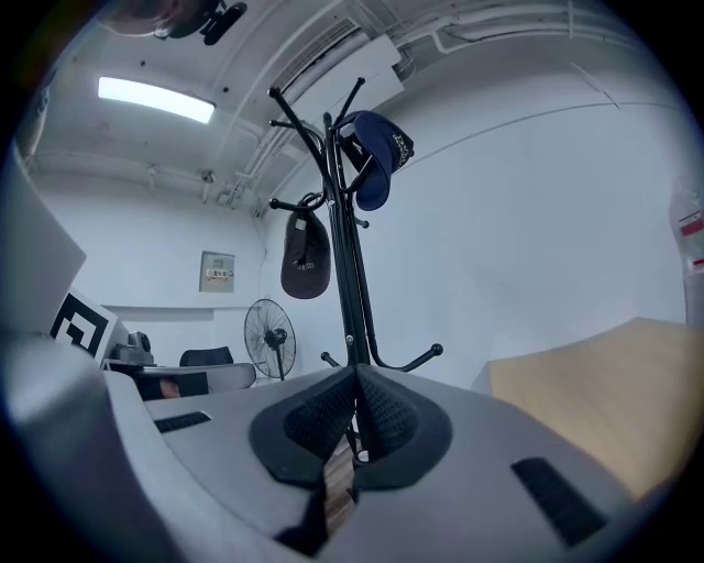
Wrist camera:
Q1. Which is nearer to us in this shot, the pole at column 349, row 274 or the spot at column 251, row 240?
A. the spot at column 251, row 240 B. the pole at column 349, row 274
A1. B. the pole at column 349, row 274

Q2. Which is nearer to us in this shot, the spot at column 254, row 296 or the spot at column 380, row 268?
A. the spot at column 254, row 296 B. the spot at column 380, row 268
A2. B. the spot at column 380, row 268

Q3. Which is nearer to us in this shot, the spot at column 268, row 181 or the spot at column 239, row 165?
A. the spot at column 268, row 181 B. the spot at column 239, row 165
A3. B. the spot at column 239, row 165

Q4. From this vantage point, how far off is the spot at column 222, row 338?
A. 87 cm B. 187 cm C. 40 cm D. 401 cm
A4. B. 187 cm

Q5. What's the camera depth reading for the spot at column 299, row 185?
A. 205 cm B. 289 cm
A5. A. 205 cm

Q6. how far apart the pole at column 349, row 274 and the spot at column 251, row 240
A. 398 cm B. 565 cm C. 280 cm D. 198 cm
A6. C. 280 cm

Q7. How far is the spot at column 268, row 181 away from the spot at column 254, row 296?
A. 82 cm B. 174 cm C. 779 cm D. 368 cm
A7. B. 174 cm

